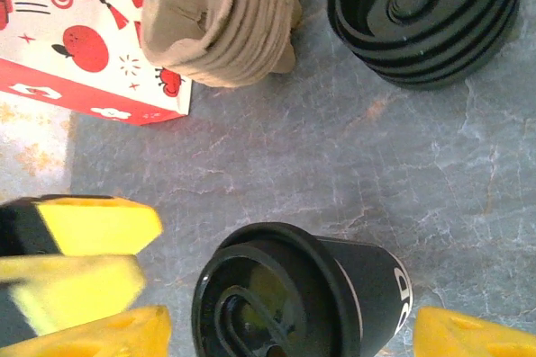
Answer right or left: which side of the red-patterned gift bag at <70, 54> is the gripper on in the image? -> right
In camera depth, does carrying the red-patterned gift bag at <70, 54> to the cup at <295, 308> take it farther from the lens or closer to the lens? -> closer
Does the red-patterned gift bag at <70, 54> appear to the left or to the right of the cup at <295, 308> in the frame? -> left
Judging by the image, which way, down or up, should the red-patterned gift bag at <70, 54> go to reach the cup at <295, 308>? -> down
